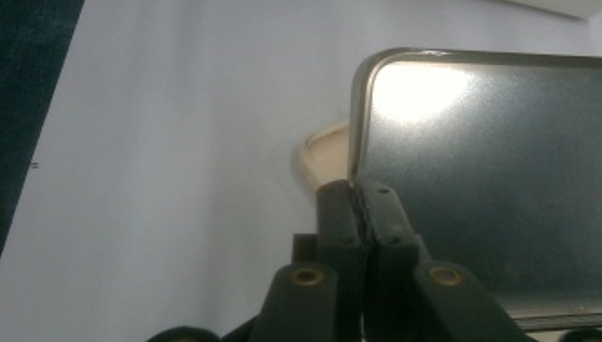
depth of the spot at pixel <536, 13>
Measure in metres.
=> 0.320 metres
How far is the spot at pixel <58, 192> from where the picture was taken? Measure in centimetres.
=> 17.1 centimetres
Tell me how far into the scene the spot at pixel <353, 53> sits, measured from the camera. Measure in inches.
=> 9.8 inches
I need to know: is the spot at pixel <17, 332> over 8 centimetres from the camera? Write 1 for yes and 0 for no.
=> 1
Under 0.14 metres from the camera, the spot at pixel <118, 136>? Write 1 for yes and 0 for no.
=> 0
